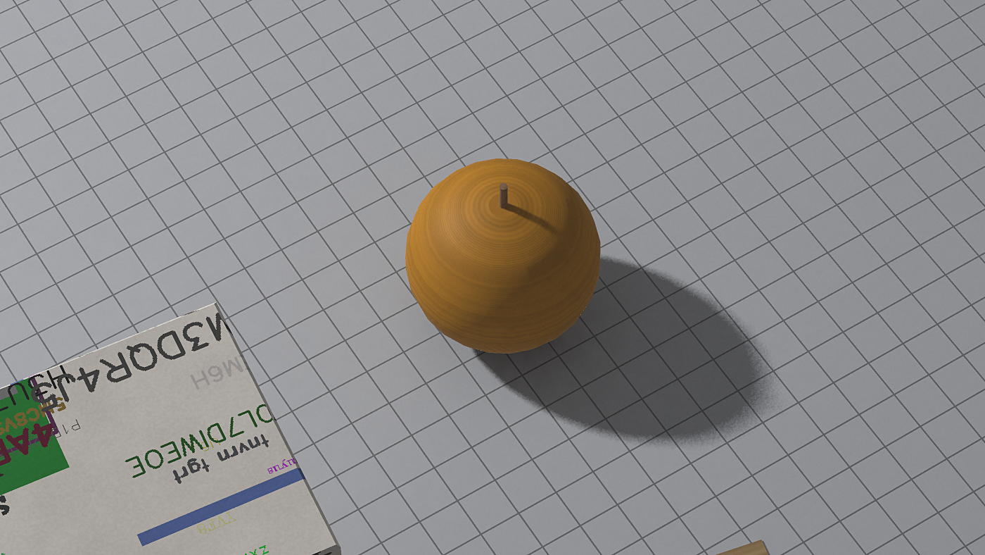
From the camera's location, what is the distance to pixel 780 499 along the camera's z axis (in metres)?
0.86

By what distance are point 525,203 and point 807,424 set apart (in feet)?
0.38

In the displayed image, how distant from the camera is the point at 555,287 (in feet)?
2.79

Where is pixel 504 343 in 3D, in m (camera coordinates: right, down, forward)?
(0.004, 0.020, 0.859)

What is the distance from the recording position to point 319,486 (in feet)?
2.83

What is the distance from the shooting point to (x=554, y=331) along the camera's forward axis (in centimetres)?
86.2

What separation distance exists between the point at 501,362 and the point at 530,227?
58 millimetres

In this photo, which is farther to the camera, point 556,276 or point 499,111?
point 499,111

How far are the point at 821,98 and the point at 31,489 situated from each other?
1.251 feet

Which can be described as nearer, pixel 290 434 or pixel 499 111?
pixel 290 434

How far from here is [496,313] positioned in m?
0.85

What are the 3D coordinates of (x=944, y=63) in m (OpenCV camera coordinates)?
(0.156, -0.074, 0.951)

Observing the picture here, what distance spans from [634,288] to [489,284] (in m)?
0.07

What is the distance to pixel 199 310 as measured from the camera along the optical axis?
2.232 feet

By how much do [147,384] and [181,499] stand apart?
0.108 ft

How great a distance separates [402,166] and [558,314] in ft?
0.33

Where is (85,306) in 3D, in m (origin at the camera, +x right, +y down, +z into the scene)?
(-0.132, 0.009, 0.897)

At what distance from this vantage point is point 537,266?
846 millimetres

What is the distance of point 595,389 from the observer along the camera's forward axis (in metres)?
0.88

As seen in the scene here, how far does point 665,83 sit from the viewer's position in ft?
3.10

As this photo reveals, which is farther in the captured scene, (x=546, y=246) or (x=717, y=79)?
(x=717, y=79)
